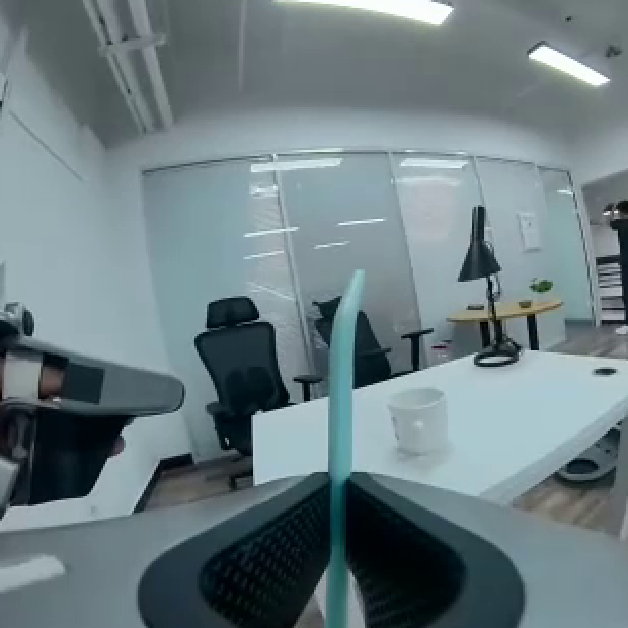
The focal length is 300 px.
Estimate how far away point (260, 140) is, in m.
2.274
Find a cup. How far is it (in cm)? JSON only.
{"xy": [418, 418], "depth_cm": 46.3}
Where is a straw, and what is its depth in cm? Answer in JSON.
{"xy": [339, 505], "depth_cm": 10.0}
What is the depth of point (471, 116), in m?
2.916
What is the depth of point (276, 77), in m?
2.258
